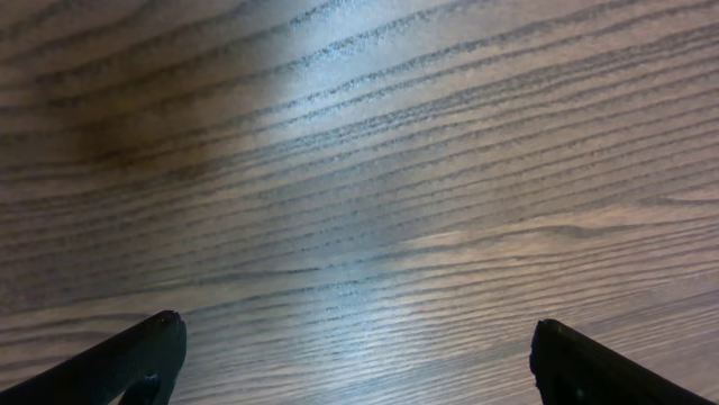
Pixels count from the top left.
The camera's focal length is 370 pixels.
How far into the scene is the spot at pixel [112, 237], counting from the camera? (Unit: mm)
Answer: 128 mm
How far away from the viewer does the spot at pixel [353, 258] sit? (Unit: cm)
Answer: 15.6 cm
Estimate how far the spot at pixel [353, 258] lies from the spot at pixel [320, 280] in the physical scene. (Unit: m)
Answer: 0.017 m
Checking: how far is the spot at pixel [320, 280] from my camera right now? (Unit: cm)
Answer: 15.5 cm
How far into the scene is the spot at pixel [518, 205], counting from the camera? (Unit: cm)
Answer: 16.9 cm
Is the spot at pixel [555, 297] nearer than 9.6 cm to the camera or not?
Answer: No
